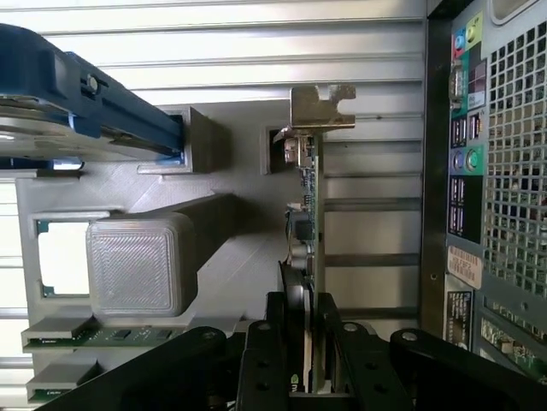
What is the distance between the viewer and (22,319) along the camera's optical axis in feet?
0.844

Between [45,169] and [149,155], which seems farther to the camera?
[45,169]

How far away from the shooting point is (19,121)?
0.326 feet

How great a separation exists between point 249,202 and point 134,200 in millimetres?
82

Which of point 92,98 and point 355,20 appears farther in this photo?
point 355,20

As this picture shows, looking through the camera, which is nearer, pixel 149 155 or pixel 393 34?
pixel 149 155

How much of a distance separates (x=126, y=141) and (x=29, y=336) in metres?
0.172

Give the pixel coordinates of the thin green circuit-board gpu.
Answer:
(311, 214)

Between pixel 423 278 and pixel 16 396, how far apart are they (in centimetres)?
32.3

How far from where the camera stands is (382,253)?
238 millimetres

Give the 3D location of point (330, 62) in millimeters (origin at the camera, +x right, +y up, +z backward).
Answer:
(39, 100, -229)

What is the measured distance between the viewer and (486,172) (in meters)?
0.173

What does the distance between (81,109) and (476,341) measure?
0.836ft

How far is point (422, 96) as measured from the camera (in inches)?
8.45

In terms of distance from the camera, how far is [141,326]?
0.241 meters

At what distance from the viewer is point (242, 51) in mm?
231

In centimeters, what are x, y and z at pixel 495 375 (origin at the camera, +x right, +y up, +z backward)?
(5.5, -4.1, -8.3)

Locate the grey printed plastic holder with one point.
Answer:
[221,248]

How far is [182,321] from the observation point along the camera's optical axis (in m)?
0.241

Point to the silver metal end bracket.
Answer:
[318,107]
